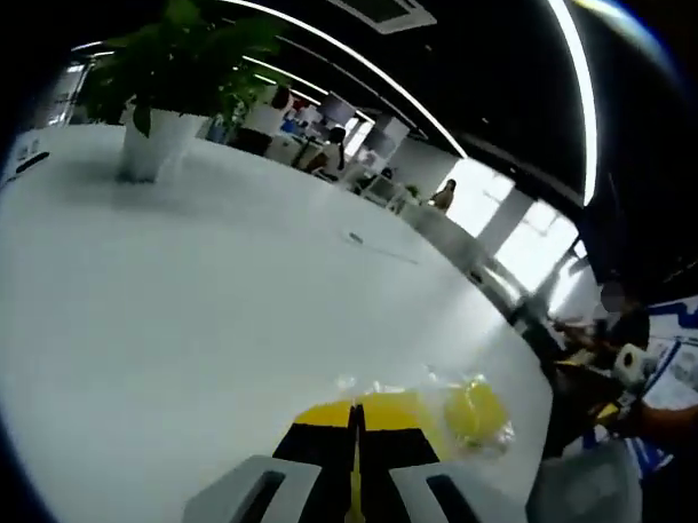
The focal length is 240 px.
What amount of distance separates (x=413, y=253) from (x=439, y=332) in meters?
0.417

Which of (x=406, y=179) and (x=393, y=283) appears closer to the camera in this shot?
(x=393, y=283)

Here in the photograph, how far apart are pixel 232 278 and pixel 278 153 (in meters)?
2.974

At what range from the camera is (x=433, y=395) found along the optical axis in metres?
0.240

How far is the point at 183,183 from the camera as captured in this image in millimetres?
349

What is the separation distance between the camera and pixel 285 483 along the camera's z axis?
0.042 m

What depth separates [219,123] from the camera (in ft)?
7.965

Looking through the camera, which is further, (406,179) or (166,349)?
(406,179)

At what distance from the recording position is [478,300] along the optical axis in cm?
78.2

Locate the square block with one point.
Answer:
(397, 407)

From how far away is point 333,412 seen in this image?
0.286ft

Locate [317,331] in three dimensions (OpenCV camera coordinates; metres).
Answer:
(-0.033, 0.071, 0.241)

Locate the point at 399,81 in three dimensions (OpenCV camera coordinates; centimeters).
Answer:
(83.7, -320.2, 333.7)

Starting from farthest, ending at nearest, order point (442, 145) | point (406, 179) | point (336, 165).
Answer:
point (406, 179), point (442, 145), point (336, 165)

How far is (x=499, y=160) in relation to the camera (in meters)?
4.122

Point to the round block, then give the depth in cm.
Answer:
(475, 410), 18.9 cm

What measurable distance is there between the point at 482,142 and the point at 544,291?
430.1cm

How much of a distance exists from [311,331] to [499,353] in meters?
0.490

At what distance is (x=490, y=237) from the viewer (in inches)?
175.48
